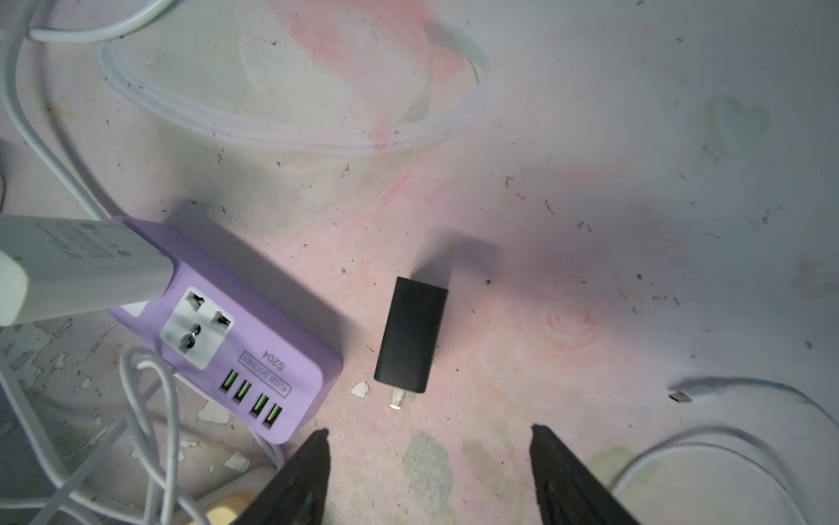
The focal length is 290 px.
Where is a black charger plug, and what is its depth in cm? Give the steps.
Location: (410, 336)
Opposite edges: (382, 339), (433, 351)
Span in pixels = sqrt((433 - 382)^2 + (351 - 339)^2) = 52 px
Real span: about 2.7 cm
Depth = focal length * real span / span in pixels = 290 * 2.7 / 52 = 15.1 cm
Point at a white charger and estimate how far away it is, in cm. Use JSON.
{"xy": [76, 268], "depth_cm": 12.6}
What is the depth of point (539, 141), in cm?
19.7
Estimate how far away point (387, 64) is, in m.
0.205
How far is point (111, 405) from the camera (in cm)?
20.5
